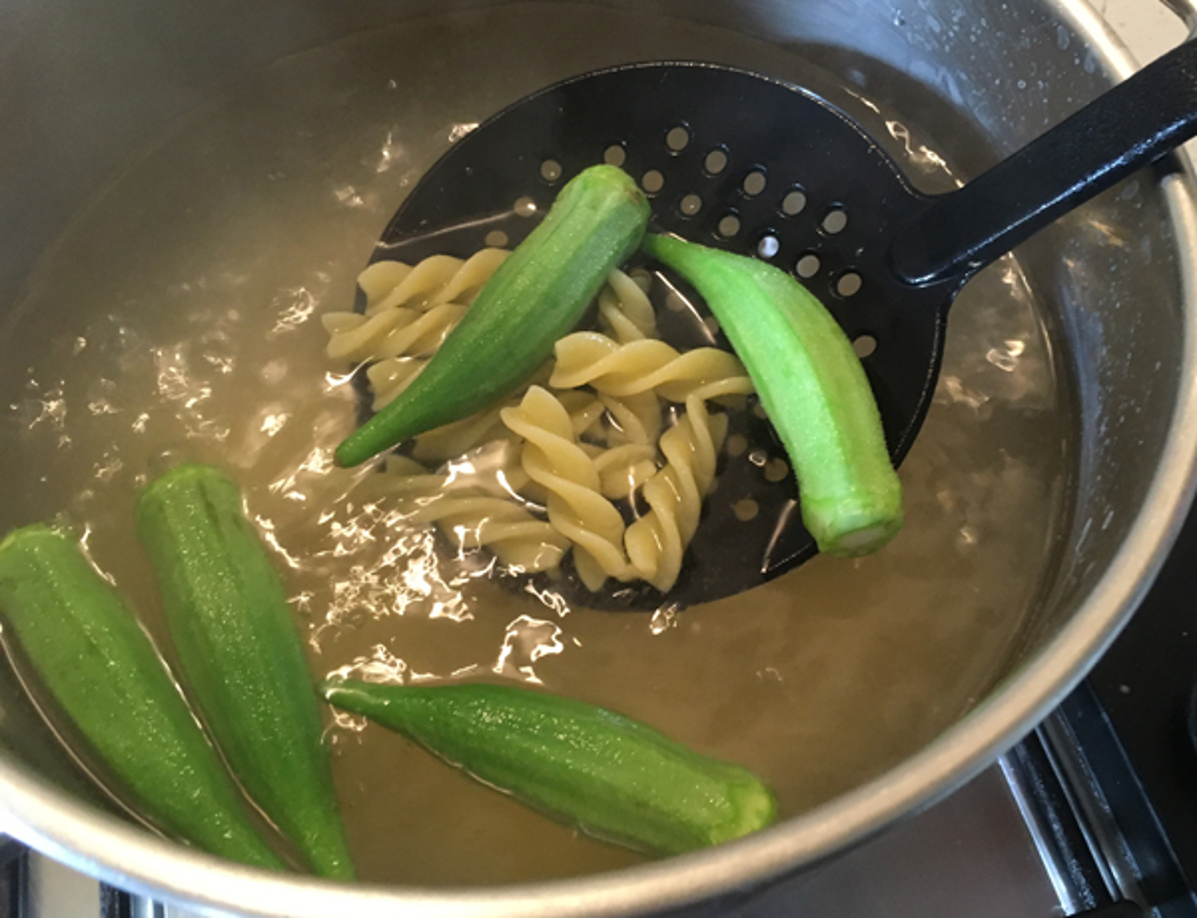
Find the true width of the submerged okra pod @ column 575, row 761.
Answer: 0.8 inches
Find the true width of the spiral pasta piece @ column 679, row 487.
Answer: 0.4 inches
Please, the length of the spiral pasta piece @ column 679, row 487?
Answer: 1.6 inches
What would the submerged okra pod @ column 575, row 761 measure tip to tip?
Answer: 3.2 inches
